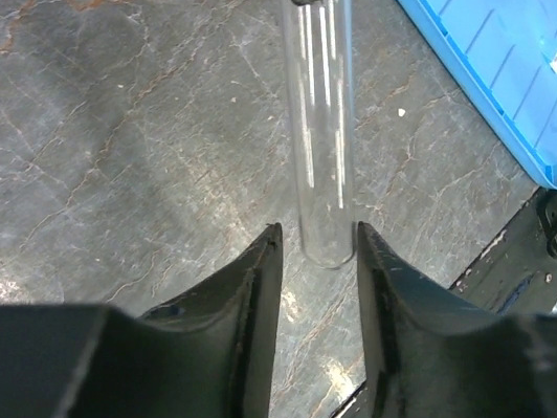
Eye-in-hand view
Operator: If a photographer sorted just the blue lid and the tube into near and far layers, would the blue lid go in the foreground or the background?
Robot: The background.
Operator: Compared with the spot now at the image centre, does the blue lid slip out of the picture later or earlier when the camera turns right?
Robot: Later.
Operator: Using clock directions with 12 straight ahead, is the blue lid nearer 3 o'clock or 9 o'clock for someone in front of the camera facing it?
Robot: 9 o'clock.
